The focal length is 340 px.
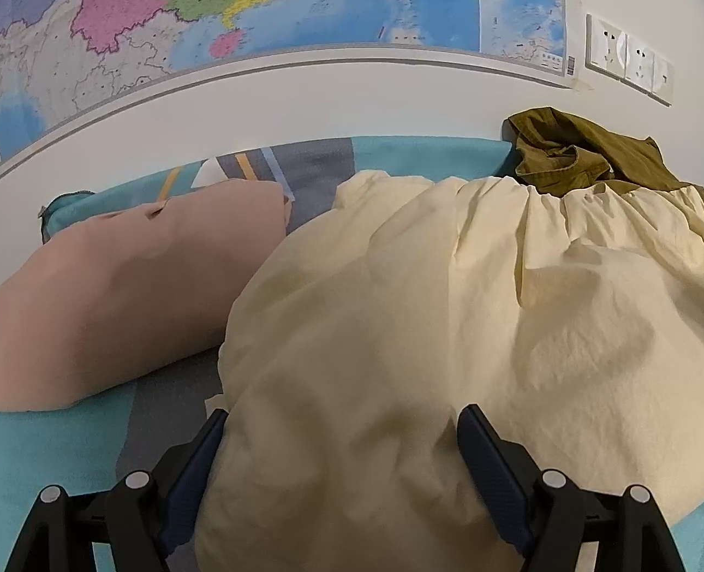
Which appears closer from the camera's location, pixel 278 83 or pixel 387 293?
pixel 387 293

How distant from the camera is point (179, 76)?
0.265 metres

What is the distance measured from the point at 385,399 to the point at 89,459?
6.32 inches

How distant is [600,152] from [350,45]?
300 millimetres

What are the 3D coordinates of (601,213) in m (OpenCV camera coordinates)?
(0.189, -0.060, 0.199)

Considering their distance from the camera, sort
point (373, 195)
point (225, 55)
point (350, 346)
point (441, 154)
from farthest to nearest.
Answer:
1. point (441, 154)
2. point (225, 55)
3. point (373, 195)
4. point (350, 346)

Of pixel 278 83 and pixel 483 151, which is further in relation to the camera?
pixel 483 151

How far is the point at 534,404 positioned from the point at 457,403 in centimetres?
3.2

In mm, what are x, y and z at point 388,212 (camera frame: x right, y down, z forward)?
(19, -39, 172)

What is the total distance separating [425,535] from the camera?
0.073 m

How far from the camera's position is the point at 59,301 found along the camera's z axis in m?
0.127

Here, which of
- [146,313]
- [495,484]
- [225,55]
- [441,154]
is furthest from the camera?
[441,154]

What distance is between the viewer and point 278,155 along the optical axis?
32.6cm

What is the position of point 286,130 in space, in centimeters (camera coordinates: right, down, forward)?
(-6.8, -16.6, 32.4)

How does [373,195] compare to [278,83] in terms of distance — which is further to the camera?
[278,83]

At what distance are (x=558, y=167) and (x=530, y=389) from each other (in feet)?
0.939

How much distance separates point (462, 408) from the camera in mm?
104

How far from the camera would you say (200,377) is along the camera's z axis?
0.157 meters

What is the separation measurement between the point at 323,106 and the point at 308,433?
32.3cm

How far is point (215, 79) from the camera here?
277mm

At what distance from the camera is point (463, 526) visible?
73mm

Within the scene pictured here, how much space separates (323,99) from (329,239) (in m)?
0.237

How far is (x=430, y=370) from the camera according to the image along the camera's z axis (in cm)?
10.4
